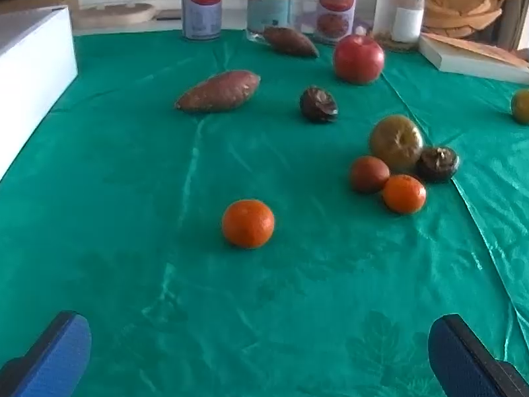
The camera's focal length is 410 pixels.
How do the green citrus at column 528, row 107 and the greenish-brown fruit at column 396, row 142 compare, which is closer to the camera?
The greenish-brown fruit.
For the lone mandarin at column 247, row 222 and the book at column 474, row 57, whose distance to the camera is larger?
The book.
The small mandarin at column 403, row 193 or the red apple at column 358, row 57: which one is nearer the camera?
The small mandarin.
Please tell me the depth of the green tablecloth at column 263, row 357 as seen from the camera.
21.7 cm.
